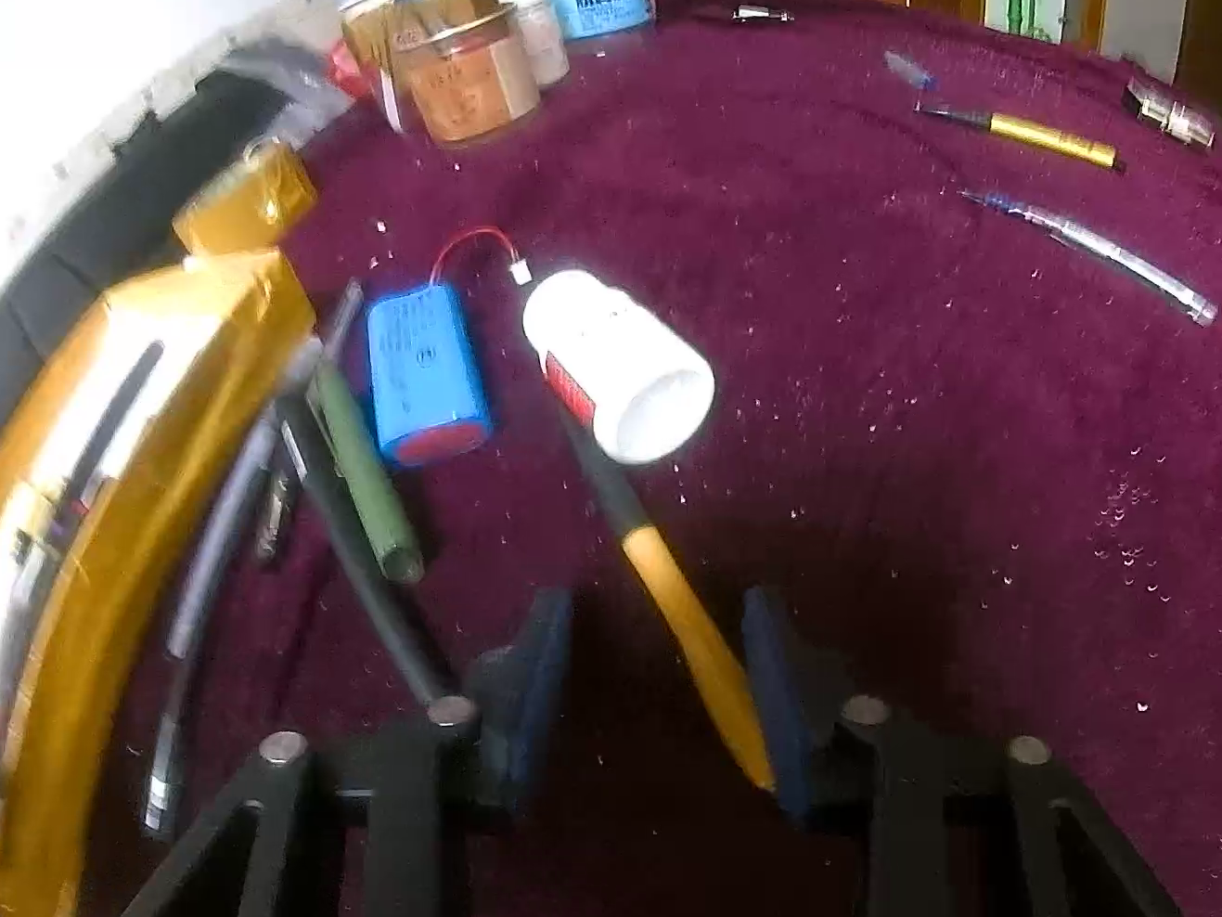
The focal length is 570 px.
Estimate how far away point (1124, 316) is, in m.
0.158
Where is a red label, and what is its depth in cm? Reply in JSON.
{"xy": [560, 381], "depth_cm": 14.7}
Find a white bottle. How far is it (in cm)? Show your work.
Location: (623, 373)
Edge pixels: (568, 406), (656, 317)
Size in pixels = sqrt((656 - 568)^2 + (406 - 317)^2) = 125 px
Actual size ≈ 3.1 cm
Distance = focal length * actual size / size in pixels = 570 * 3.1 / 125 = 14.1 cm
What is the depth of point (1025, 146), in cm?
23.7
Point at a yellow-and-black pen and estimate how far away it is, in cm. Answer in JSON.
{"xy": [1009, 126], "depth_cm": 24.1}
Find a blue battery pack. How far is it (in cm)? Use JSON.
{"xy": [431, 411], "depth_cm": 15.6}
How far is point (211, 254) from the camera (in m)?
0.286
